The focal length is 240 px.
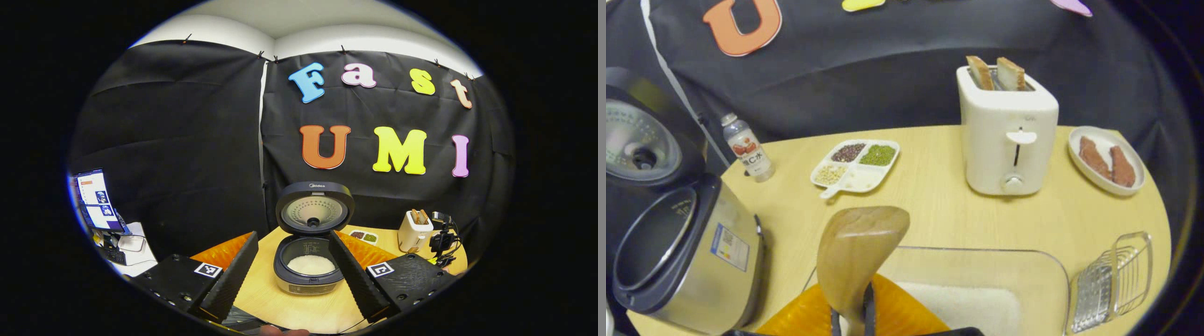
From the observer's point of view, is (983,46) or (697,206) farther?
(983,46)

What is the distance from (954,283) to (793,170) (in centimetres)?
44.1

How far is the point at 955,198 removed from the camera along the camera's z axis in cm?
35.2

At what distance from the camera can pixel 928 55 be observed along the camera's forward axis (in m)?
0.511

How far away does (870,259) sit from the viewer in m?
0.083

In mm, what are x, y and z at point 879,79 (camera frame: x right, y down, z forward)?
(-52, -264, 559)

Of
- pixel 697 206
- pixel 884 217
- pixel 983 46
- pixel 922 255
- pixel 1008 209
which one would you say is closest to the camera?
pixel 884 217

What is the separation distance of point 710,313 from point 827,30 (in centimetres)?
68.6

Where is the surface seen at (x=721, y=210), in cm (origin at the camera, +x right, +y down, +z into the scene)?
(-20.3, 5.2, 19.3)

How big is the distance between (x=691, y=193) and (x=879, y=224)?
26.4 cm

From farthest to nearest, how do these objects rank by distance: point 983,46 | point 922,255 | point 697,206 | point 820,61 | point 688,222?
point 820,61
point 983,46
point 922,255
point 697,206
point 688,222

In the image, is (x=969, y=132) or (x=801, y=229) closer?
(x=969, y=132)

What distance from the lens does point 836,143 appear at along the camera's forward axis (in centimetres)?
55.6

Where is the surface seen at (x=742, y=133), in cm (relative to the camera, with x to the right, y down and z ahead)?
(-33.1, -9.2, 39.0)

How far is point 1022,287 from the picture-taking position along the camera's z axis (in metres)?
0.212

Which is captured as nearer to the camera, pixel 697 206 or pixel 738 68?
pixel 697 206

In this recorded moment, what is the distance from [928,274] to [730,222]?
0.250m

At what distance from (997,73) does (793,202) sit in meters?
0.470

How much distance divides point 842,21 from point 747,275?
641mm

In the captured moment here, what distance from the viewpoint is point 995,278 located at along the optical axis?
232 mm

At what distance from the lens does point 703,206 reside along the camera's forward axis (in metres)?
0.174

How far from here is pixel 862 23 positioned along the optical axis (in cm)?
46.9

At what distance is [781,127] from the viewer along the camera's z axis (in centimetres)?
64.8
